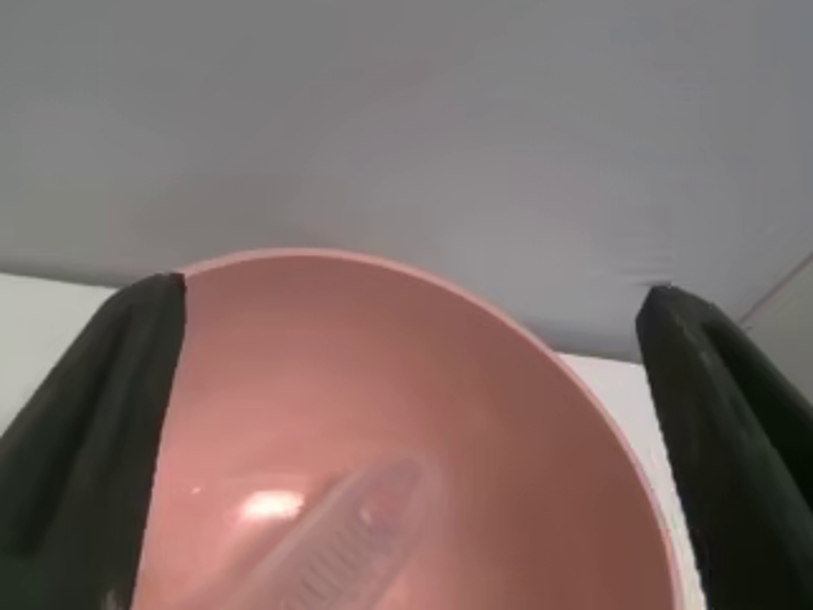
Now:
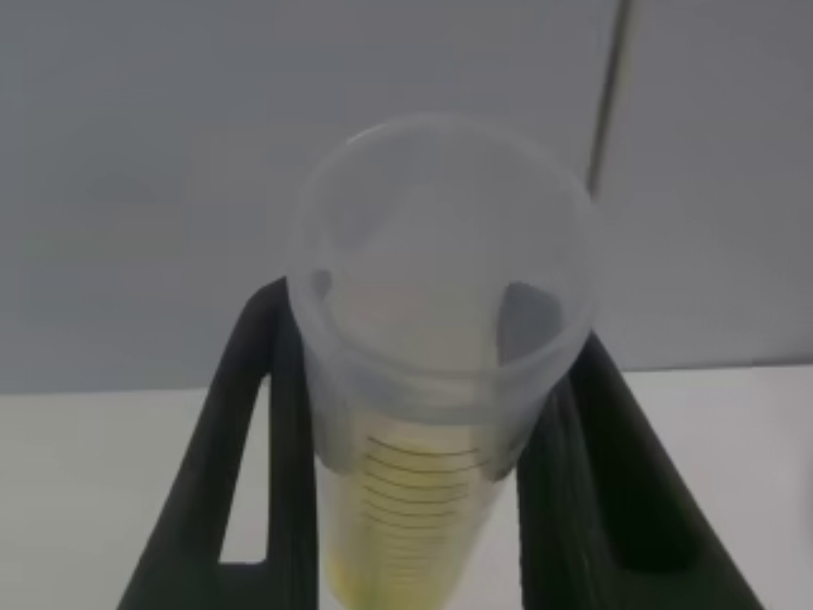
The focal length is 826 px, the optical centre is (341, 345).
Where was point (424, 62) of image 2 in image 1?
out of view
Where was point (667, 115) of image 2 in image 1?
out of view
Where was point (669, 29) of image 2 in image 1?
out of view
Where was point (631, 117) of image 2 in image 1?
out of view
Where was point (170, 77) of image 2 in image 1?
out of view
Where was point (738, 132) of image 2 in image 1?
out of view
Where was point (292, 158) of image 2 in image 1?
out of view
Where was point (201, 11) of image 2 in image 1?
out of view
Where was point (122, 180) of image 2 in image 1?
out of view
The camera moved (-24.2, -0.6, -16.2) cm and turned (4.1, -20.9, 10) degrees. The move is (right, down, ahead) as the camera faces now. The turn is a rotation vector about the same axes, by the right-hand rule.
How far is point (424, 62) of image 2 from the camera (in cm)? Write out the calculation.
Match in image 1: out of view, so can't triangulate
Depth ≈ 32.2 cm
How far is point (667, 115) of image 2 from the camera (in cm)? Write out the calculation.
Match in image 1: out of view, so can't triangulate
Depth ≈ 33.9 cm
